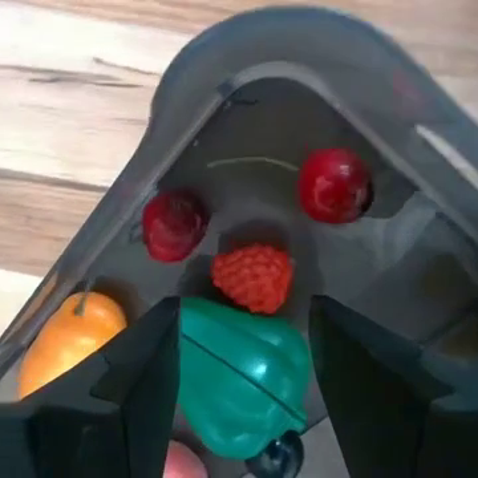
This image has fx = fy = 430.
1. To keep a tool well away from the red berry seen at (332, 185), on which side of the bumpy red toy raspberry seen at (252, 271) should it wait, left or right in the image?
left
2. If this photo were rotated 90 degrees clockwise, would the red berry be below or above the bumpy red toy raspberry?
below
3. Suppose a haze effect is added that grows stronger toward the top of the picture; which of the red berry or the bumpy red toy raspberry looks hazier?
the red berry
